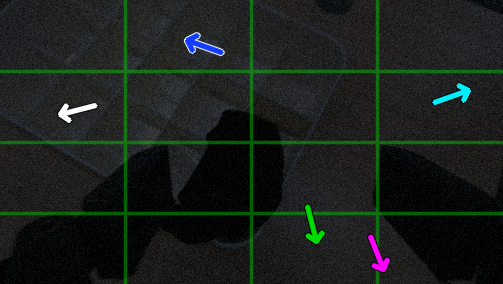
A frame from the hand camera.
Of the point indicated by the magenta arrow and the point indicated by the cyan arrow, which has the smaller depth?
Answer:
The point indicated by the magenta arrow sits closer.
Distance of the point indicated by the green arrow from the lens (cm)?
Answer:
Approximately 25.1 cm.
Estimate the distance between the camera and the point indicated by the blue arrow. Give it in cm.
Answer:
The point indicated by the blue arrow sits about 30.6 cm away.
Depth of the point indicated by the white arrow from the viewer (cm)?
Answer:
Depth: 26.1 cm.
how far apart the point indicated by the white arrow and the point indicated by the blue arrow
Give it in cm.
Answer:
Estimated: 15.7 cm.
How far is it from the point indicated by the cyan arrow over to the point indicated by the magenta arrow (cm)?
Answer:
~23.1 cm
